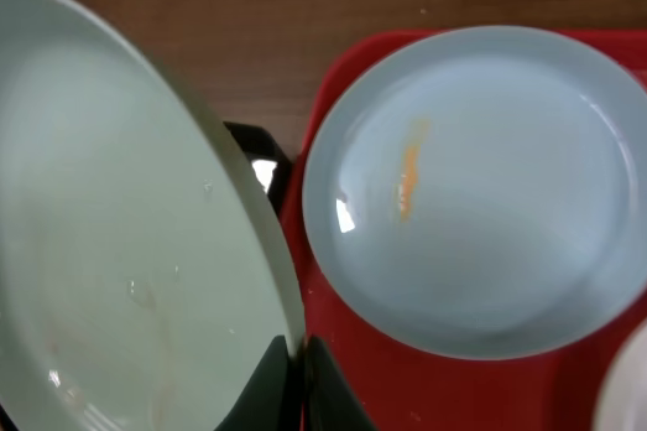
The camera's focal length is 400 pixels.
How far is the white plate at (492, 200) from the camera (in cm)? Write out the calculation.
Physical size ≈ 19.1 cm
Edges: (492, 27), (492, 358)
Size in pixels = 358 − 27 = 331 px
Distance from the camera = focal length × physical size ÷ size in pixels = 400 × 19.1 ÷ 331 = 23.1 cm
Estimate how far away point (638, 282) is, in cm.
19.2
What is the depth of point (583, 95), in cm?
22.0
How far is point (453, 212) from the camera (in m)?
0.238
